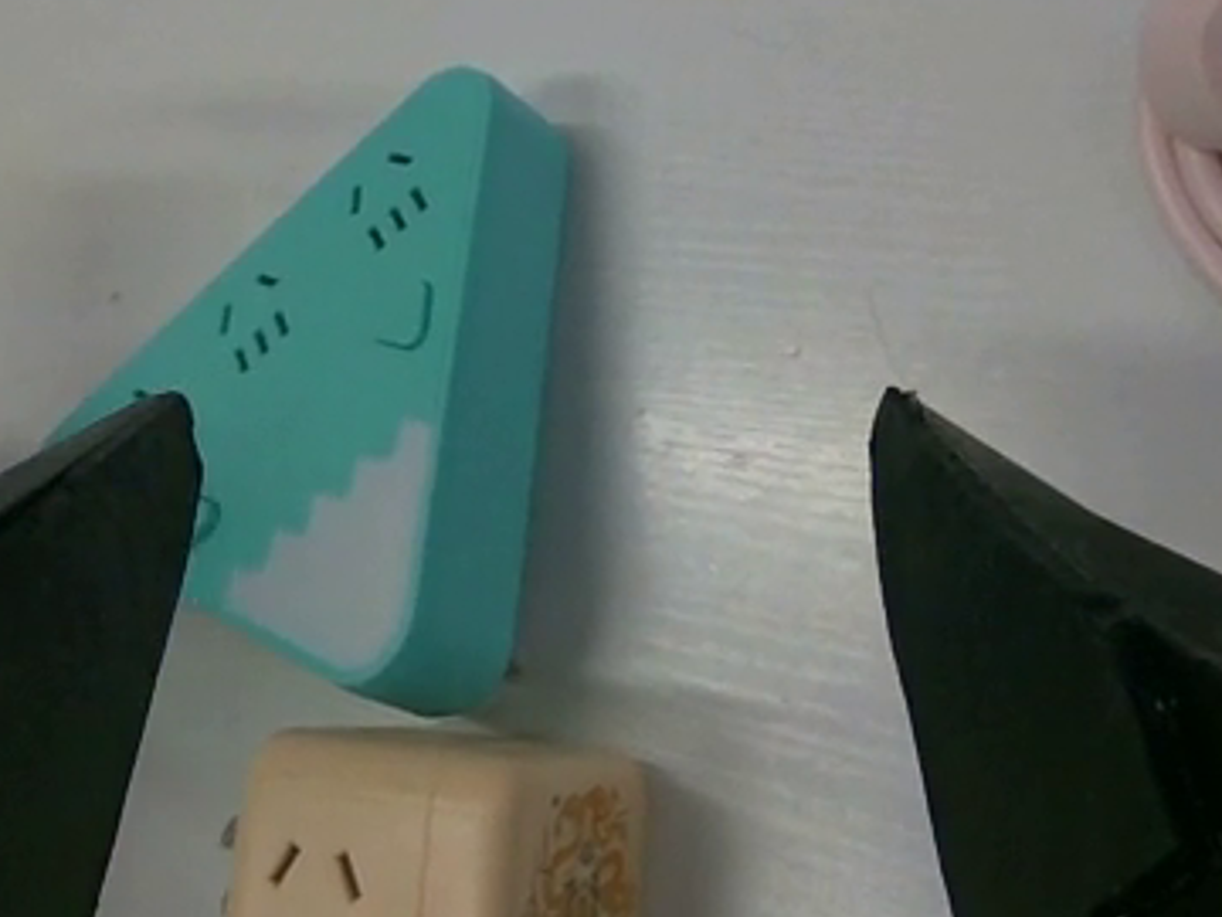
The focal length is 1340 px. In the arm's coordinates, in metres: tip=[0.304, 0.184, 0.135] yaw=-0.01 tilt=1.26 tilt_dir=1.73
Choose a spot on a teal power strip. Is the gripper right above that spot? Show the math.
Teal power strip: at (361, 365)
Spot straight below the gripper: (865, 561)
Gap right in the picture: about -0.089 m
Gap up in the picture: about 0.040 m
Picture right, in the arm's axes = (cos(yaw), sin(yaw)) = (cos(-0.01), sin(-0.01)) = (1.000, -0.010)
Picture up, in the arm's axes = (-sin(yaw), cos(yaw)) = (0.010, 1.000)
Move = gap right * picture right + gap up * picture up = -0.089 * (1.000, -0.010) + 0.040 * (0.010, 1.000) = (-0.089, 0.041) m
Goal = tip + move = (0.304, 0.184) + (-0.089, 0.041) = (0.215, 0.225) m
Distance to move = sqrt((-0.089)^2 + 0.041^2) = 0.098 m
Lined up (within 0.02 m)? 0.098 >= 0.02, so no
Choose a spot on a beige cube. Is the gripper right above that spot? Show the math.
Beige cube: at (436, 884)
Spot straight below the gripper: (865, 561)
Gap right in the picture: about -0.057 m
Gap up in the picture: about -0.055 m
Picture right, in the arm's axes = (cos(yaw), sin(yaw)) = (cos(-0.01), sin(-0.01)) = (1.000, -0.010)
Picture up, in the arm's axes = (-sin(yaw), cos(yaw)) = (0.010, 1.000)
Move = gap right * picture right + gap up * picture up = -0.057 * (1.000, -0.010) + (-0.055) * (0.010, 1.000) = (-0.058, -0.054) m
Goal = tip + move = (0.304, 0.184) + (-0.058, -0.054) = (0.246, 0.130) m
Distance to move = sqrt((-0.058)^2 + (-0.054)^2) = 0.079 m
Lined up (within 0.02 m)? 0.079 >= 0.02, so no
